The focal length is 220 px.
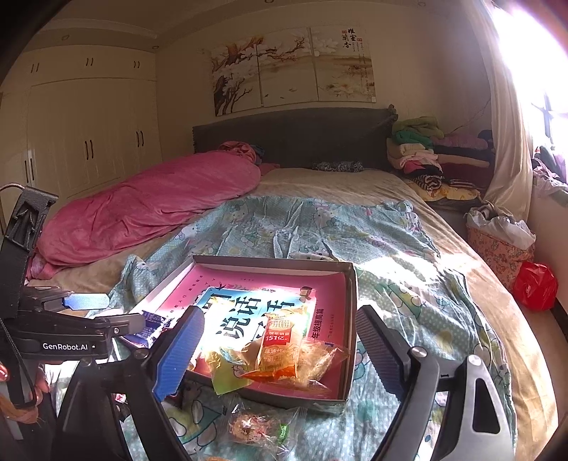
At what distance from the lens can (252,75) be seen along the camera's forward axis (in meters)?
1.836

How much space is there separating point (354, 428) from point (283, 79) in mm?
2548

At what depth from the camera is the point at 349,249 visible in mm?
449

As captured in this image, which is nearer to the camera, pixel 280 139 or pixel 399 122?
pixel 399 122

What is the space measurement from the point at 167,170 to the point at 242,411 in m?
0.886

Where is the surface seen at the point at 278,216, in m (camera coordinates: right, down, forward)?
(-0.008, -0.091, 0.629)

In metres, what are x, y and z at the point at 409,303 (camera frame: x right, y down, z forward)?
(0.176, 0.076, 0.257)

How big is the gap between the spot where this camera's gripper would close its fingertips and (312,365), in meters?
0.085

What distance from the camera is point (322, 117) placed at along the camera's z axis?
1.747m

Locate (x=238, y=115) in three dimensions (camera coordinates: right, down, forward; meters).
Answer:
(-0.481, -1.485, 2.086)

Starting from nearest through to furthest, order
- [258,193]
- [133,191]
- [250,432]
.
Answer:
[250,432]
[133,191]
[258,193]

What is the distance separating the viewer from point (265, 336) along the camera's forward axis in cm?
18.4

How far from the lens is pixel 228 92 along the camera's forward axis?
6.494 ft

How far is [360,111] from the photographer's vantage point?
165.3 cm

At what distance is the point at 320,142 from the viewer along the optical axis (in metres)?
1.828

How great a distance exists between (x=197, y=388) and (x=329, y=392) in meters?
0.136

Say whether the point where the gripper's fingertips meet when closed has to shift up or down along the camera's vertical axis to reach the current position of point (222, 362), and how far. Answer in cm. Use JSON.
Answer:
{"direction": "down", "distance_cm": 7.5}

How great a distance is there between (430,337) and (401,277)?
5.69 inches

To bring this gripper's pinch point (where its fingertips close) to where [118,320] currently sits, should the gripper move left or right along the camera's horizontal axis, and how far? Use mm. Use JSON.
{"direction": "left", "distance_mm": 135}

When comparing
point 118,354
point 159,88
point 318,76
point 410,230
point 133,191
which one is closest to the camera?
point 118,354

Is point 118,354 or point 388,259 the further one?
point 388,259

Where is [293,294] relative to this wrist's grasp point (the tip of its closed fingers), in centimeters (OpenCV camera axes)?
(1.6, 3.3, 18.8)

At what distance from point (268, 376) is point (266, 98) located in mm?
2473

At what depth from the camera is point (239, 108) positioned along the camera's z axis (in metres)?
2.047

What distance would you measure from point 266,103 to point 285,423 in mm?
2495

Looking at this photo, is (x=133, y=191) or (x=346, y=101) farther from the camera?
(x=346, y=101)

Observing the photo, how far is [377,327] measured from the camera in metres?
0.092
